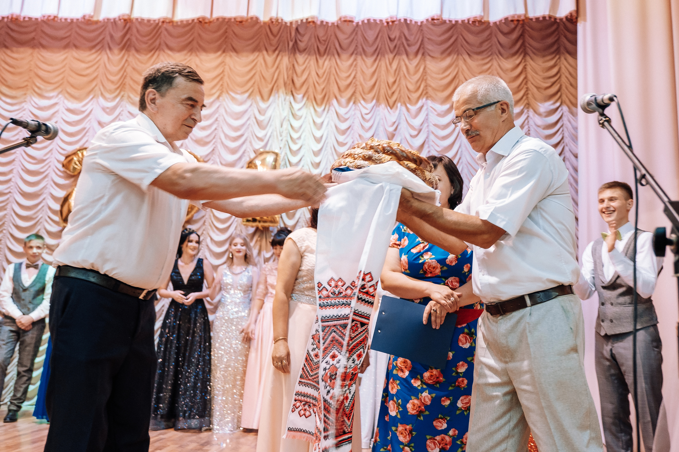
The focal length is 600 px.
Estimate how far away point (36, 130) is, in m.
1.498
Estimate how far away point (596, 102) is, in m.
1.446
